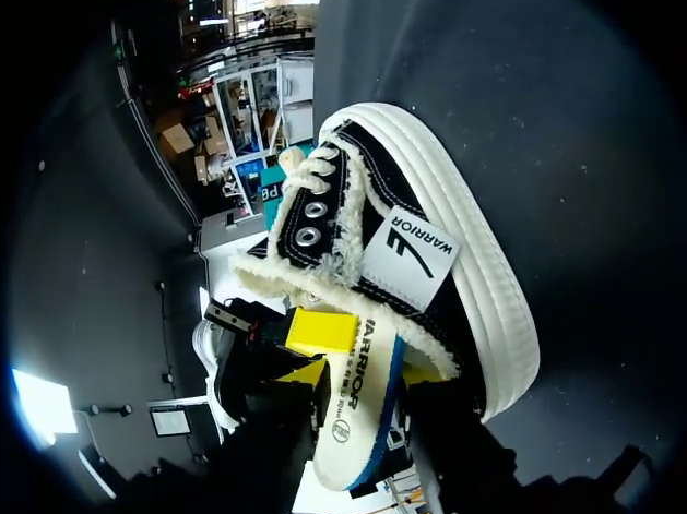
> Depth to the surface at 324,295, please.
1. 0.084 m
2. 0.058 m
1
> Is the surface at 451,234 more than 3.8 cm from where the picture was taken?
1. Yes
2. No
1
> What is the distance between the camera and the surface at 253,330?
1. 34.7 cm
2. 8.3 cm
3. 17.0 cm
3
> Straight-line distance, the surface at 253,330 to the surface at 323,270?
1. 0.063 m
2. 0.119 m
2
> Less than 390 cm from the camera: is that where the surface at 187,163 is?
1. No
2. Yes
2
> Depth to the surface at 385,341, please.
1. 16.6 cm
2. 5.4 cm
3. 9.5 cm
3
